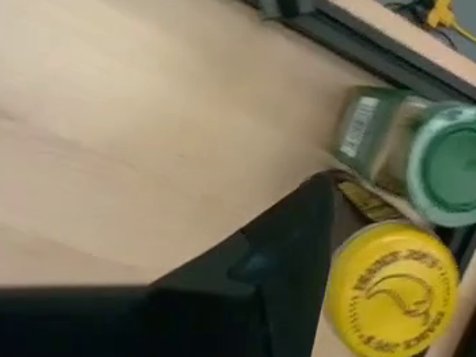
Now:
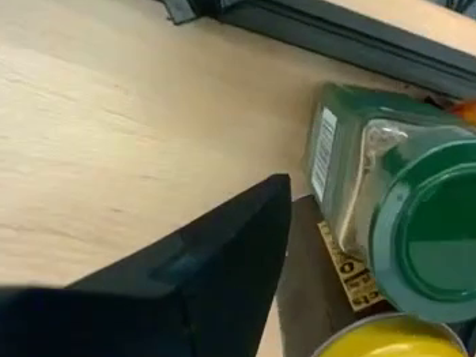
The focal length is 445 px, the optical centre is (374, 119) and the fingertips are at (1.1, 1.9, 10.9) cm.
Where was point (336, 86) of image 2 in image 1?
[370, 86]
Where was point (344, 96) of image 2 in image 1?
[378, 90]
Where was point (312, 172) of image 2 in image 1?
[342, 143]
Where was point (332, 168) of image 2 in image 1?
[368, 131]
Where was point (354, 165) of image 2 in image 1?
[390, 125]
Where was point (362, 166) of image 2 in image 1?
[397, 125]
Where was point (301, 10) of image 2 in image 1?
[352, 28]
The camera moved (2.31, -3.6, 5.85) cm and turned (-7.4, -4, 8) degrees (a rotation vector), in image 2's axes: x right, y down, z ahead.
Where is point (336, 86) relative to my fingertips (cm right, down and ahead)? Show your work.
In image 1: (370, 86)
Lens distortion: small
With the camera's turn undone = (370, 86) rotated by (7.4, 4, -8) degrees = (393, 26)
Parallax in y = 26 - 86 = -60 px
Pixels from centre = 26 - 119 = -93 px
Depth = (focal length * move down - pixels from centre * move ahead) / parallax = (445 * (-3.6) - (-93) * 5.85) / (-60) = (-1602 - (-544.05)) / (-60) = -1057.95 / (-60) = 17.6 cm
Right of the camera = (x - centre x) * depth / focal length = (336 - 374) * 17.6 / 445 = -1.5 cm
Down from the camera = (y - centre y) * depth / focal length = (86 - 119) * 17.6 / 445 = -1.3 cm
From the fingertips = (right, down, depth) - fingertips = (-1.5, -1.3, 17.6) - (1.1, 1.9, 10.9) = (-2.6, -3.2, 6.7) cm
Between the fingers? no
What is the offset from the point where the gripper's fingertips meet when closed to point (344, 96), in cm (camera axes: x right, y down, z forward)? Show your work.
In image 1: (378, 90)
Lens distortion: small
With the camera's turn undone = (378, 90) rotated by (7.4, 4, -8) degrees = (401, 29)
Parallax in y = 29 - 96 = -67 px
Pixels from centre = 29 - 119 = -90 px
Depth = (focal length * move down - pixels from centre * move ahead) / parallax = (445 * (-3.6) - (-90) * 5.85) / (-67) = (-1602 - (-526.5)) / (-67) = -1075.5 / (-67) = 16.1 cm
Right of the camera = (x - centre x) * depth / focal length = (344 - 374) * 16.1 / 445 = -1.1 cm
Down from the camera = (y - centre y) * depth / focal length = (96 - 119) * 16.1 / 445 = -0.8 cm
From the fingertips = (right, down, depth) - fingertips = (-1.1, -0.8, 16.1) - (1.1, 1.9, 10.9) = (-2.2, -2.7, 5.2) cm
Between the fingers? no
